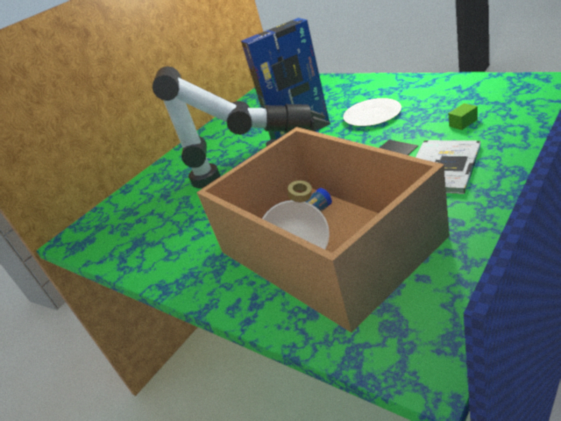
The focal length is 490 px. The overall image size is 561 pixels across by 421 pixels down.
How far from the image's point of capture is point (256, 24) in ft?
6.268

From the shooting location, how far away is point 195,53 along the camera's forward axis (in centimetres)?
169.1

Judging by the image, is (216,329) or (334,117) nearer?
(216,329)

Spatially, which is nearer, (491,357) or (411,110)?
(491,357)

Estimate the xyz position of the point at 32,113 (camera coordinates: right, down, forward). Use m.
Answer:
(-0.656, -0.256, 1.289)

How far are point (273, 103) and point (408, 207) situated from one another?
0.677m

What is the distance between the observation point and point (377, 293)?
863mm

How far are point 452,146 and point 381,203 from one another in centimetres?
29.3

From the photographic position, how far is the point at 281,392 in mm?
1588

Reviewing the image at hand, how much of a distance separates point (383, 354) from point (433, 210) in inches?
11.26

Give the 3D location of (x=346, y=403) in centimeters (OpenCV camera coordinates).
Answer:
(20.4, 59.2, 149.8)

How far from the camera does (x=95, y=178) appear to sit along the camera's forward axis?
146.4 cm

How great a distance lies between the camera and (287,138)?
1139mm

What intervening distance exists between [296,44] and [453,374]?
968 mm

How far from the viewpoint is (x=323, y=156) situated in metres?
1.128

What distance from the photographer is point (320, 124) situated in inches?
51.84

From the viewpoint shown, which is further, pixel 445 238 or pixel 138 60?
pixel 138 60
